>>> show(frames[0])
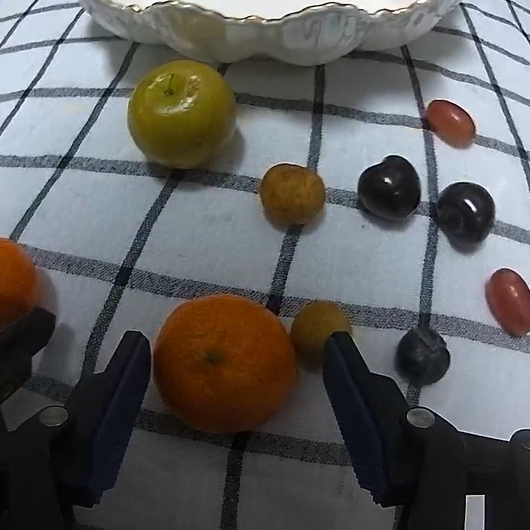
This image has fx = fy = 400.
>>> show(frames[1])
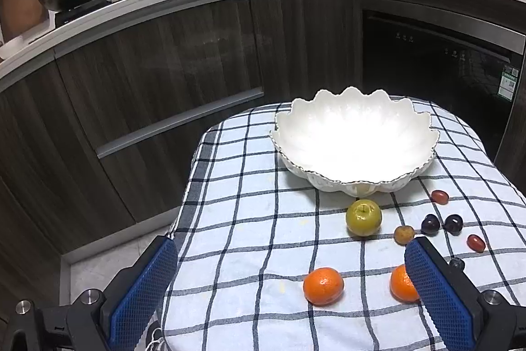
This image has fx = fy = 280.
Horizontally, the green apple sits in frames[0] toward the left.
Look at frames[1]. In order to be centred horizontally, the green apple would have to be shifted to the left.
